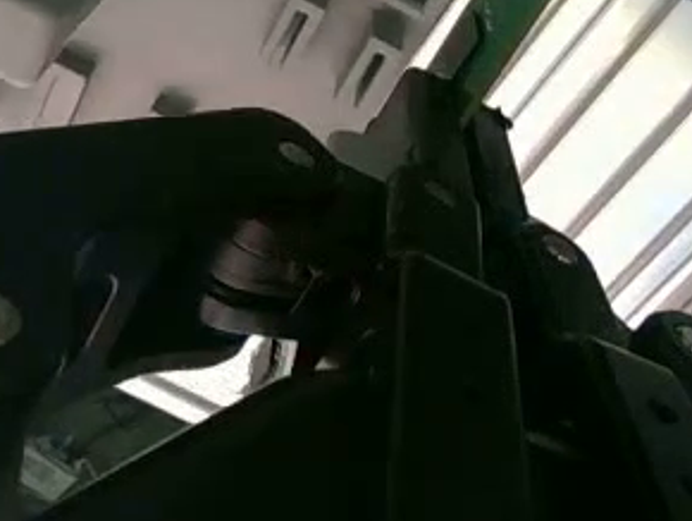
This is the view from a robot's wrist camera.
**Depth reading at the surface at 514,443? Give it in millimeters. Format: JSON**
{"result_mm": 83}

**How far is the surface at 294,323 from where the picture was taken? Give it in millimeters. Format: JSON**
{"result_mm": 117}

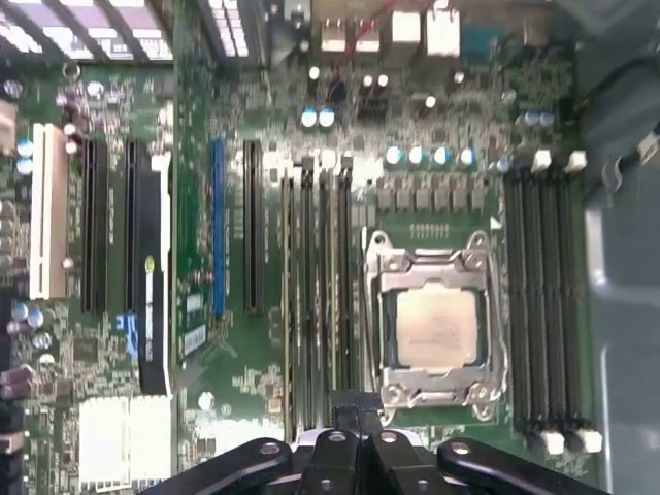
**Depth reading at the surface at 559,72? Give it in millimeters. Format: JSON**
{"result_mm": 237}

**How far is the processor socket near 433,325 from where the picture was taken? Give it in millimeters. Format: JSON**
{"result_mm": 214}

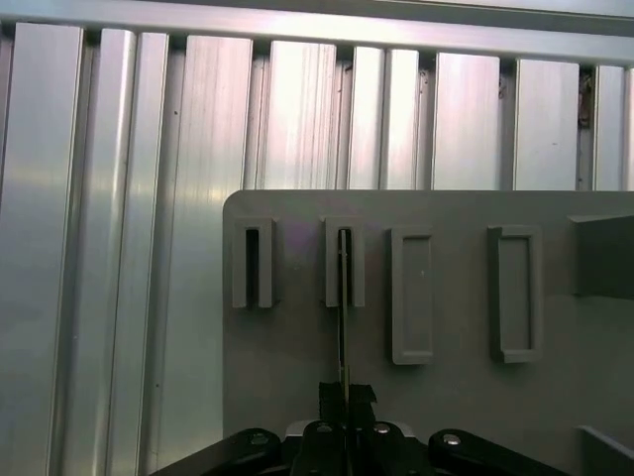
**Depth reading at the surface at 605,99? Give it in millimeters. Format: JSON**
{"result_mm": 190}

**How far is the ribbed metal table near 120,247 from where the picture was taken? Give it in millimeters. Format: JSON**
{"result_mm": 181}

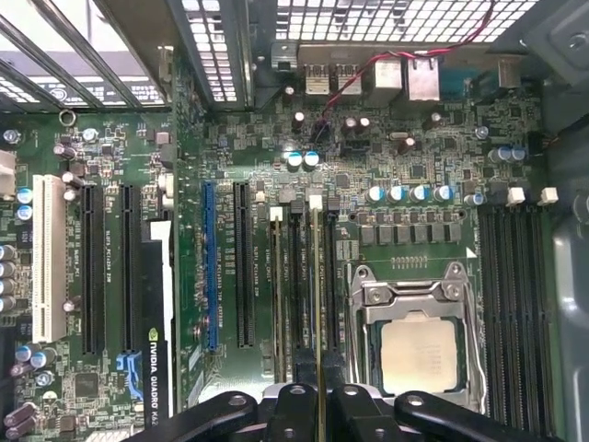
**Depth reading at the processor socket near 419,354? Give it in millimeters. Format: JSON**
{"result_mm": 202}

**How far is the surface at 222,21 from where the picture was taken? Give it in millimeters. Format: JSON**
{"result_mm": 126}

